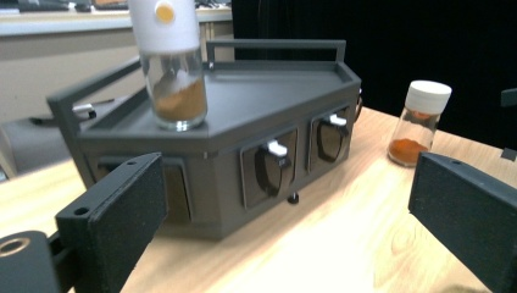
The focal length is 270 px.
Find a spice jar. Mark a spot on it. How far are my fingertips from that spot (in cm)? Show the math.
Where the fingertips would meet: at (281, 164), depth ≈ 11.4 cm
Spice jar: at (428, 95), depth ≈ 35.7 cm
Forward = object depth - fingertip depth = 35.7 - 11.4 = 24.3 cm
Right of the fingertips ≈ 22.1 cm
Down from the fingertips ≈ -7.7 cm
Straight-line distance = sqrt(forward^2 + right^2 + down^2) = sqrt(24.3^2 + 22.1^2 + (-7.7)^2) = 33.7 cm
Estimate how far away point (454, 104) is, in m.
0.722
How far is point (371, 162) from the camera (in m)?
0.433
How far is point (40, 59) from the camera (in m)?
1.232
